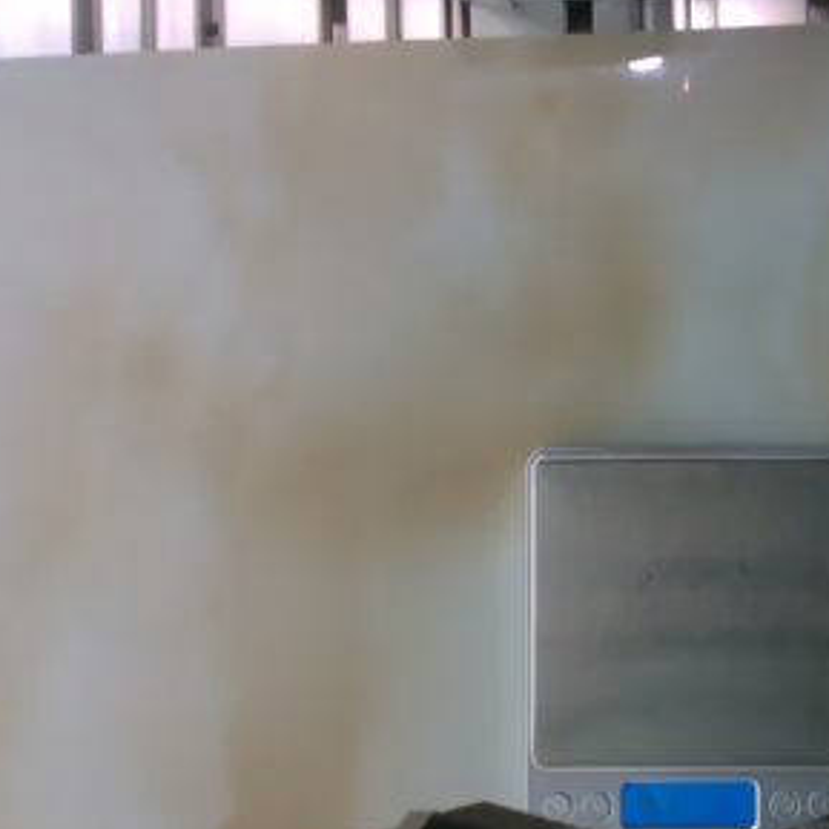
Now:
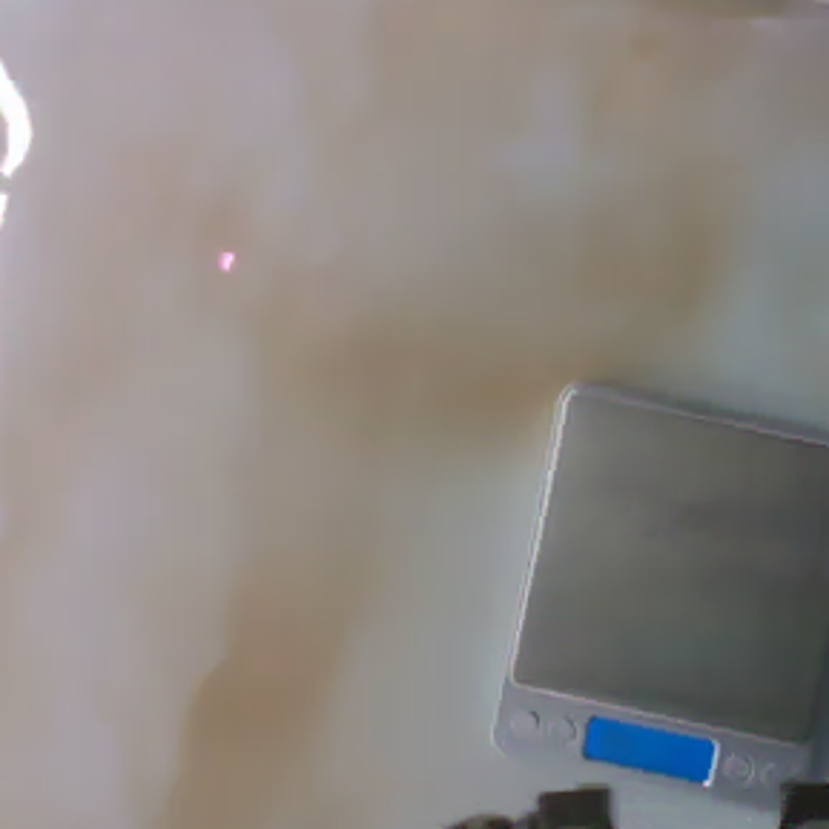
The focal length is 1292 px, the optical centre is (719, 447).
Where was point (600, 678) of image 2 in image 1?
[625, 745]
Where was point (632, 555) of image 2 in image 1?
[631, 611]
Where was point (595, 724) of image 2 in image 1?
[629, 791]
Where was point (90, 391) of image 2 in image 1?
[47, 559]
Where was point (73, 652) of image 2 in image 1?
out of view
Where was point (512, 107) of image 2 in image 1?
[423, 191]
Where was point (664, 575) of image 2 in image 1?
[667, 625]
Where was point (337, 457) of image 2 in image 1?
[312, 575]
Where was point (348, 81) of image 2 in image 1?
[255, 197]
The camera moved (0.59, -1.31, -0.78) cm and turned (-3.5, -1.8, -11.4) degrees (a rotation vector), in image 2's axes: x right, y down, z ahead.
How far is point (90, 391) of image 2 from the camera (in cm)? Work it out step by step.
Match in image 1: (47, 559)
Lens distortion: small
Corrected for the turn = (47, 559) rotated by (3.5, 1.8, 11.4) degrees = (97, 350)
Parallax in y = 350 - 391 = -41 px
Pixels from centre = 350 - 447 = -97 px
Depth = (focal length × move down - pixels from centre × move ahead) / parallax = (1292 × (-1.31) - (-97) × (-0.78)) / (-41) = (-1692.52 - 75.66) / (-41) = -1768.18 / (-41) = 43.1 cm
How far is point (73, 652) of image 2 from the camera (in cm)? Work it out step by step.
Match in image 1: out of view, so can't triangulate
Estimated depth ≈ 44.2 cm
